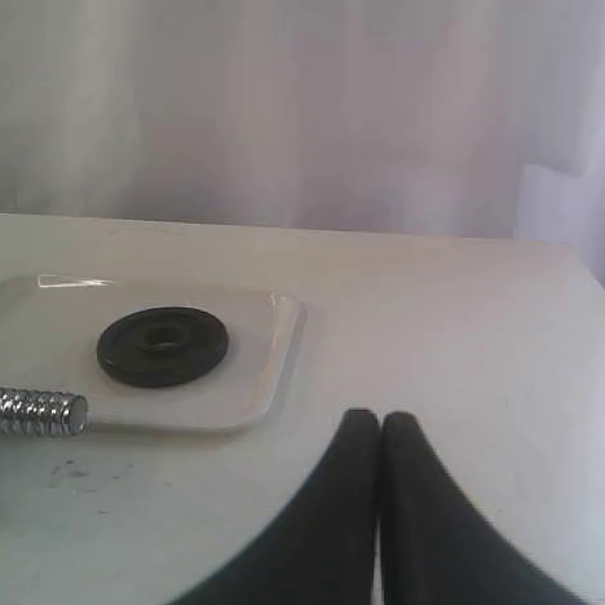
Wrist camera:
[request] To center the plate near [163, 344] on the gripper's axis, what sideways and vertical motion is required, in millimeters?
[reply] You'd move 159 mm to the left and 140 mm down.
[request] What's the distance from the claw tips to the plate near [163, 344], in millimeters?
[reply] Looks like 399 mm.
